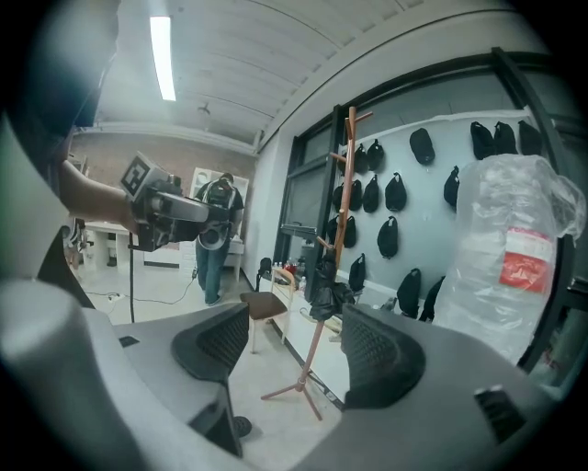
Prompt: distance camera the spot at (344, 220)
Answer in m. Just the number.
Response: 0.529

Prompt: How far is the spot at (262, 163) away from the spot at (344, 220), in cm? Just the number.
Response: 247.3

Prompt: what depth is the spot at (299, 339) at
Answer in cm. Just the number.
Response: 99.6

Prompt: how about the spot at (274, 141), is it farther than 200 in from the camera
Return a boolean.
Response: false

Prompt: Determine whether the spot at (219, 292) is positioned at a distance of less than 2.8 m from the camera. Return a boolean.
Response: true

